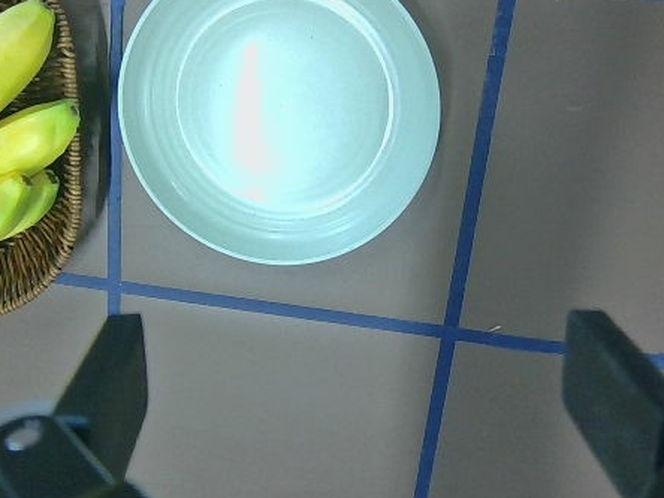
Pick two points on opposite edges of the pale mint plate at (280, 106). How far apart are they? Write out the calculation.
Actual size ≈ 19.5 cm
Edges: (118, 104), (438, 104)
Size in pixels = 438 - 118 = 320 px
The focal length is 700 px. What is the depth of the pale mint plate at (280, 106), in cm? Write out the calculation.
Depth = focal length * actual size / size in pixels = 700 * 19.5 / 320 = 42.7 cm
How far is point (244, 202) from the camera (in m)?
0.455
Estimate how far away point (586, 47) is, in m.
0.413
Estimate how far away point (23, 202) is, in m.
0.409
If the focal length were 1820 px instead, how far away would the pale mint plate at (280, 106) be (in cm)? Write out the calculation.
Depth = focal length * actual size / size in pixels = 1820 * 19.5 / 320 = 110.9 cm
